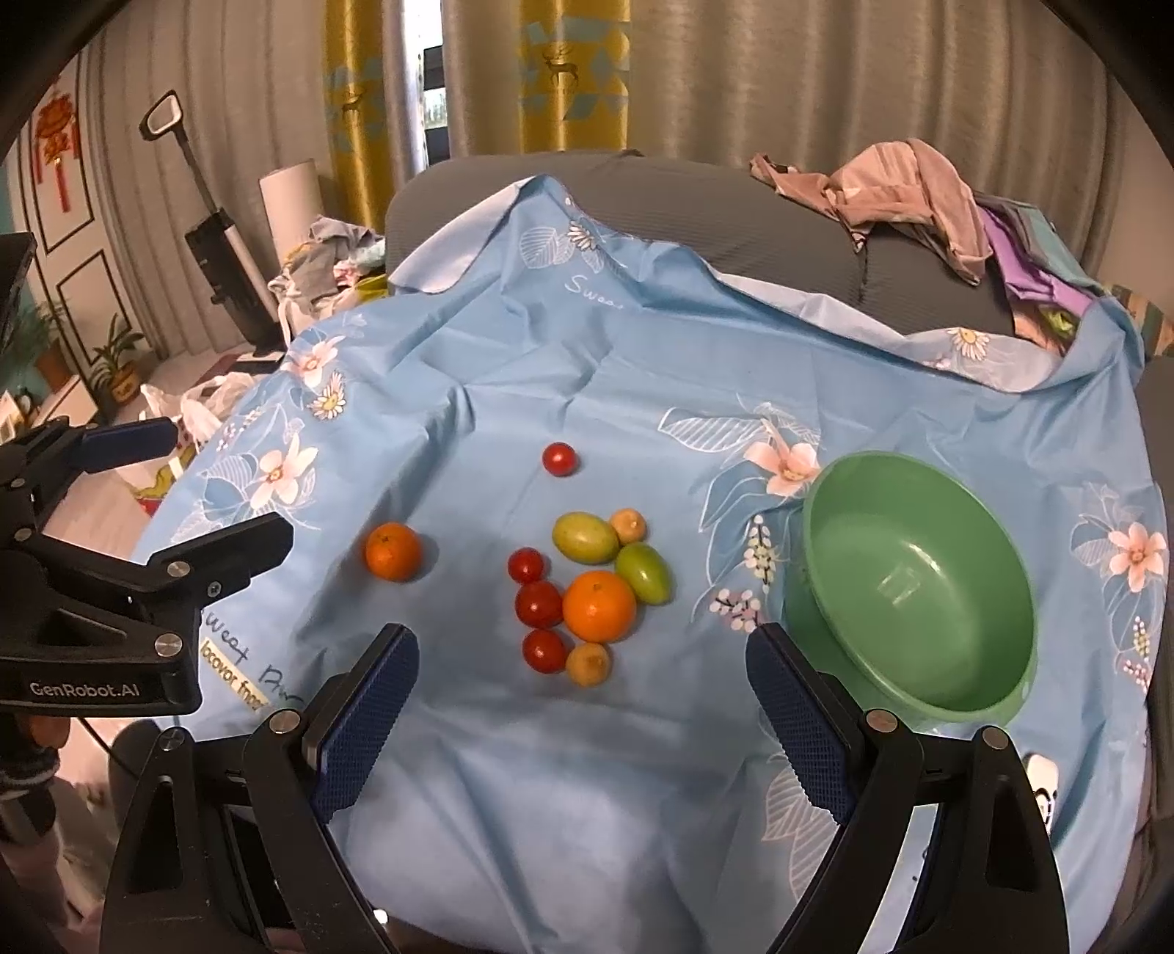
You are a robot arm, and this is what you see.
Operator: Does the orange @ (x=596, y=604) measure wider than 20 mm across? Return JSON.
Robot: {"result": true}
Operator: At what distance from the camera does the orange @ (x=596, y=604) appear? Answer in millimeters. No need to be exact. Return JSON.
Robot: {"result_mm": 258}
